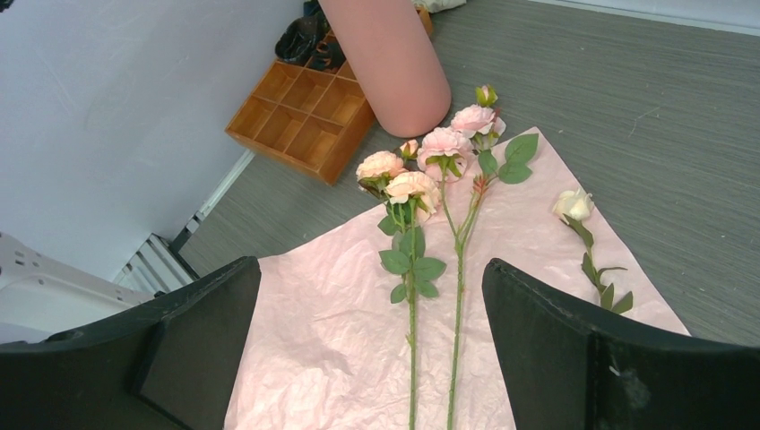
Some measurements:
**If the gripper pushed the cream rose near <412, 185> sideways away from itself, which way would the cream rose near <412, 185> slide, left or right, from the camera's view?**
Right.

**Trimming the image from the bottom edge upward, which of the cream rose near <412, 185> or the vase near <386, 45> stays visible longer?**
The vase.

**If objects were handed over in order from the top of the image to the bottom, which of the vase near <386, 45> or the cream rose near <412, 185> would be handed over last?**
The cream rose.

